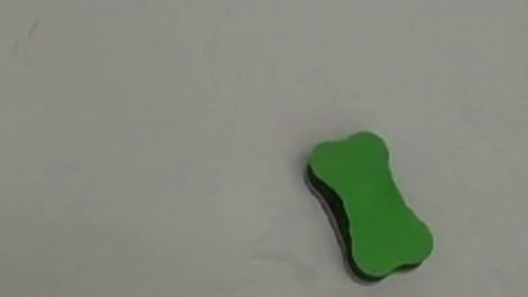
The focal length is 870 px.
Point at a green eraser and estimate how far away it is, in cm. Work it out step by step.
Position in the image: (370, 203)
Endpoints: (337, 139), (400, 272)
Size in pixels = sqrt((400 - 337)**2 + (272 - 139)**2) = 147 px
True size ~ 7.3 cm
Distance from the camera = focal length * true size / size in pixels = 870 * 7.3 / 147 = 43.2 cm
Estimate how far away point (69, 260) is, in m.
0.384
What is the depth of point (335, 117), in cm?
44.4
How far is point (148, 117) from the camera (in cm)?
42.2
